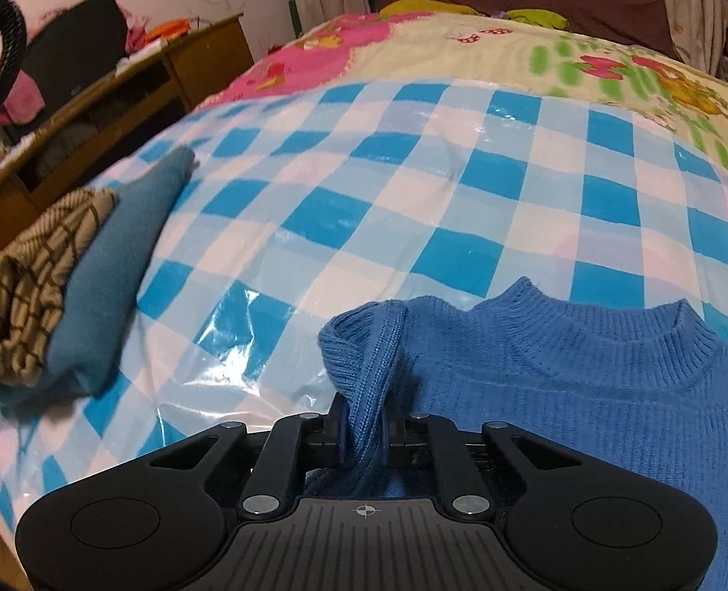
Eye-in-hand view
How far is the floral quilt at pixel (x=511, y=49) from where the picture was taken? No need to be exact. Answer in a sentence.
Seen from the camera, the floral quilt at pixel (x=511, y=49) lies at a depth of 53 cm.
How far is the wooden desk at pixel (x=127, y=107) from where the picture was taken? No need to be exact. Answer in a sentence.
Seen from the camera, the wooden desk at pixel (x=127, y=107) lies at a depth of 88 cm.
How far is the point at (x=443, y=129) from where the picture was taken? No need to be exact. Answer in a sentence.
Seen from the camera, the point at (x=443, y=129) lies at a depth of 34 cm.
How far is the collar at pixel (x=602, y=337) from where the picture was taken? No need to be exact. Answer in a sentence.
Seen from the camera, the collar at pixel (x=602, y=337) lies at a depth of 17 cm.
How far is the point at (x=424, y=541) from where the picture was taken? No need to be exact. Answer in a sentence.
Seen from the camera, the point at (x=424, y=541) lies at a depth of 5 cm.
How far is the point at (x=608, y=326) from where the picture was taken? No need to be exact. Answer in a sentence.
Seen from the camera, the point at (x=608, y=326) lies at a depth of 17 cm.
